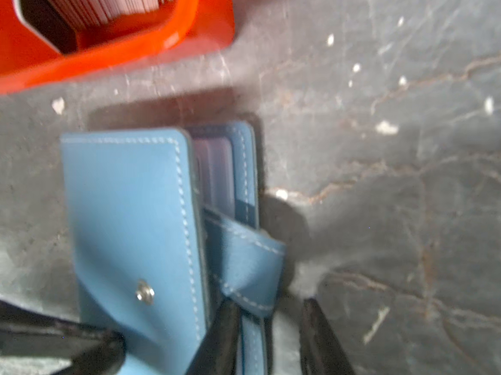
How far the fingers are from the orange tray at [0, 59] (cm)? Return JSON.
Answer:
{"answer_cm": 12.3}
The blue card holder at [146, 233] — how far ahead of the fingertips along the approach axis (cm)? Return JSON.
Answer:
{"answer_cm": 1.5}
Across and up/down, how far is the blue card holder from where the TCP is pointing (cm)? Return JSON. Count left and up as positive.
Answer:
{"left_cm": 4.1, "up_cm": 1.8}
